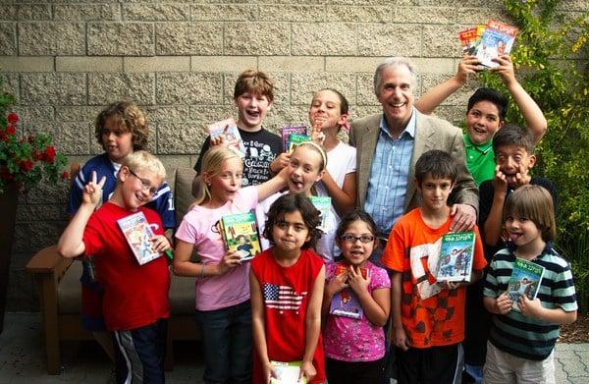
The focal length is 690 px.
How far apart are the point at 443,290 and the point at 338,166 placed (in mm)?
950

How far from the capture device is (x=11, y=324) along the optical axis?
5.62 metres

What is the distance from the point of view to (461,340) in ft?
11.9

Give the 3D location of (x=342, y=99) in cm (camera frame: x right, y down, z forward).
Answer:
(29, -56, 420)

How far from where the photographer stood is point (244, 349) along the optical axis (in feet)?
12.1

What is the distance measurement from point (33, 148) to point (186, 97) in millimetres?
1351

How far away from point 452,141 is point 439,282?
831 millimetres

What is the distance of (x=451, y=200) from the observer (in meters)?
3.78

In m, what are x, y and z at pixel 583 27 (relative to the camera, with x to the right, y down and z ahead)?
(2.49, -1.41, 5.93)

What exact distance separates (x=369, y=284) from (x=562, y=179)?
294 centimetres

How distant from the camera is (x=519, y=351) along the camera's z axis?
342 centimetres

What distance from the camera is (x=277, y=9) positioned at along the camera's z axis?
5754 mm

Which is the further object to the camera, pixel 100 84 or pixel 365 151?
pixel 100 84

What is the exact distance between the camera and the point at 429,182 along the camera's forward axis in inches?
137

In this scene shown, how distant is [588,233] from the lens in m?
5.79

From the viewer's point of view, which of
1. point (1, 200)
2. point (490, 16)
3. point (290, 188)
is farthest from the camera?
point (490, 16)

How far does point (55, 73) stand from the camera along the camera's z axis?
5707 mm

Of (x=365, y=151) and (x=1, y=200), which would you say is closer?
(x=365, y=151)

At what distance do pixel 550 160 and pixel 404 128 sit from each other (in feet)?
7.66

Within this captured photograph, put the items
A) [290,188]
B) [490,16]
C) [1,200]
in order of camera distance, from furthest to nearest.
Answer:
[490,16] → [1,200] → [290,188]

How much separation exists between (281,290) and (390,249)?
23.8 inches

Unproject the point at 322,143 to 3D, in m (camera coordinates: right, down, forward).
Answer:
(0.16, -0.28, 4.04)

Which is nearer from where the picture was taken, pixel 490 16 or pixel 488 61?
pixel 488 61
